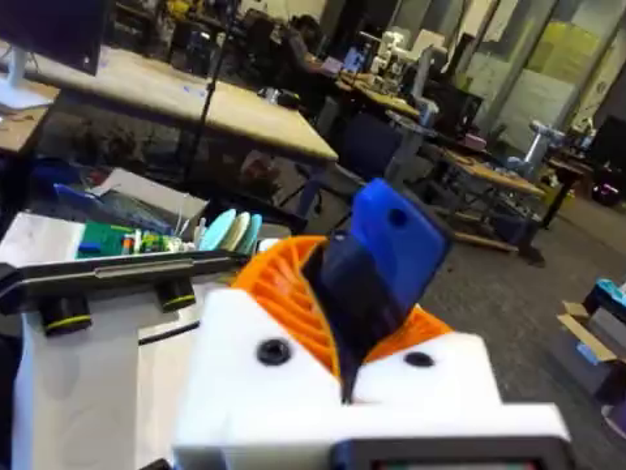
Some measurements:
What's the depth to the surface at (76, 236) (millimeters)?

809

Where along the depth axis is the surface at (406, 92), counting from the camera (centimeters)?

483.7

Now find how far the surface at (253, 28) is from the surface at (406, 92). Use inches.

88.0

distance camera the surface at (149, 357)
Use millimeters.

633

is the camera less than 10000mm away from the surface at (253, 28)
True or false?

true

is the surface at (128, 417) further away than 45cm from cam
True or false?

false

